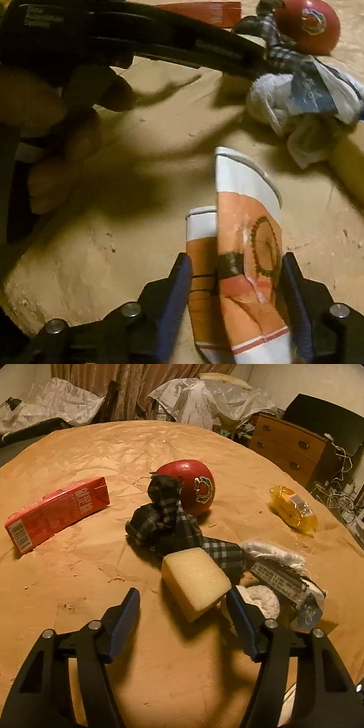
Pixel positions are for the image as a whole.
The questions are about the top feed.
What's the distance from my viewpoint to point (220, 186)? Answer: Approx. 10.2 cm.
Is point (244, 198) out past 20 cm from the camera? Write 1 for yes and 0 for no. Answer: 0
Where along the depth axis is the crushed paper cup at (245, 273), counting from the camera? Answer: Approx. 8.4 cm.
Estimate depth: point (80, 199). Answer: Approx. 15.0 cm.
